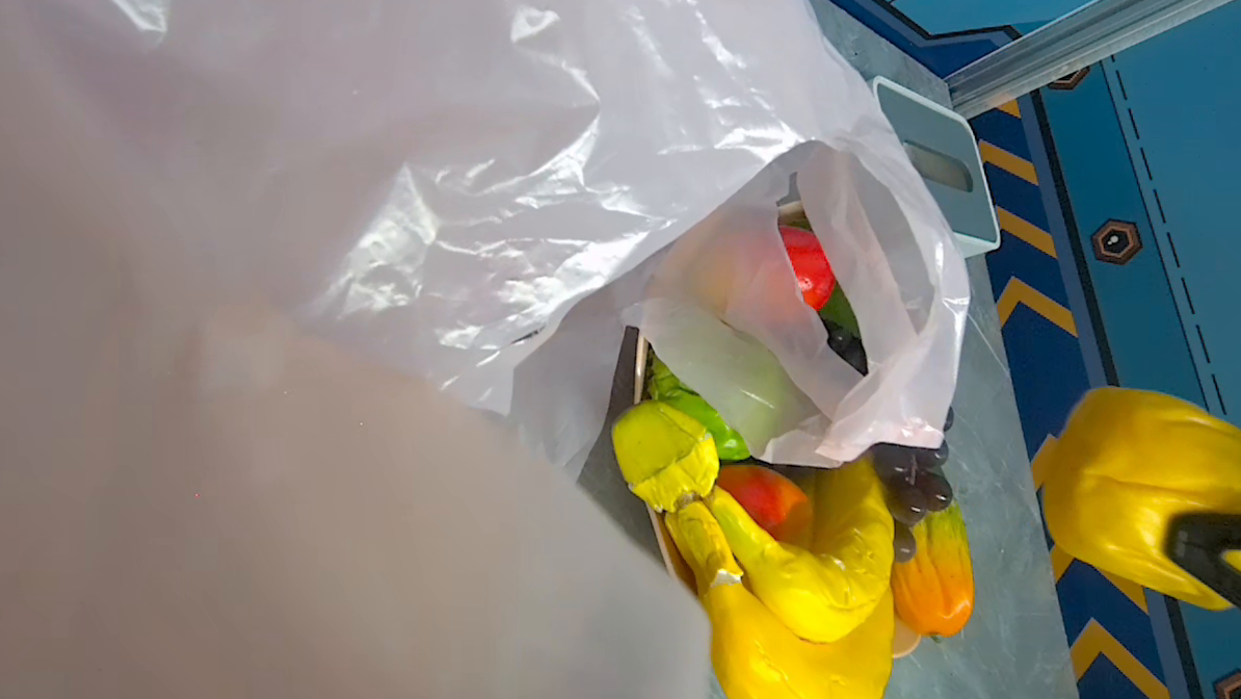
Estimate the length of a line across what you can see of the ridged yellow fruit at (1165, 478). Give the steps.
Real size: about 6.6 cm
Edge pixels: (1114, 574), (1203, 409)
Size in the image = sqrt((1203 - 1114)^2 + (574 - 409)^2) = 187 px
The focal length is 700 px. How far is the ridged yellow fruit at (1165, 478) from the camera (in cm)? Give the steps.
Depth = focal length * real size / size in the image = 700 * 6.6 / 187 = 24.7 cm
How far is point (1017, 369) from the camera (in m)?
0.78
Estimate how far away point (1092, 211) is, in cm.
75.2
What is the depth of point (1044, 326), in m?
0.77
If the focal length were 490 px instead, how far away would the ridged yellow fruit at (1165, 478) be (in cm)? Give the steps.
Depth = focal length * real size / size in the image = 490 * 6.6 / 187 = 17.3 cm
